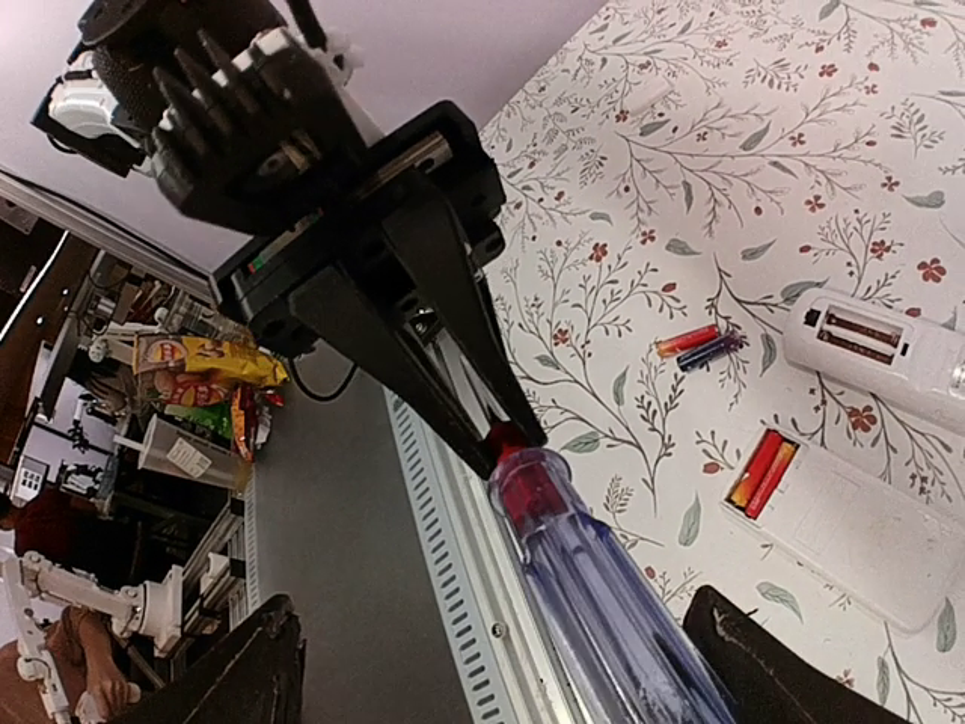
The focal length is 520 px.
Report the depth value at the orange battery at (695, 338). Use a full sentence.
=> The depth of the orange battery at (695, 338) is 30.2 centimetres.
